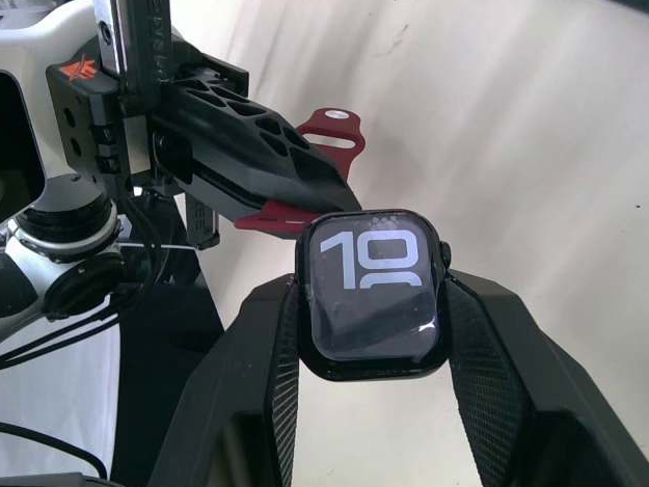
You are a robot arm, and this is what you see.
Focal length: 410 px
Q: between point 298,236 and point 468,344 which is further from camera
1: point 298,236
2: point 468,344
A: 1: point 298,236
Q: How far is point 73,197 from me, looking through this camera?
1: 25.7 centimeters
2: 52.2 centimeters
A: 1: 25.7 centimeters
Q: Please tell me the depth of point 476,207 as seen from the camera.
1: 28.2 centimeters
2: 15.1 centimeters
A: 2: 15.1 centimeters
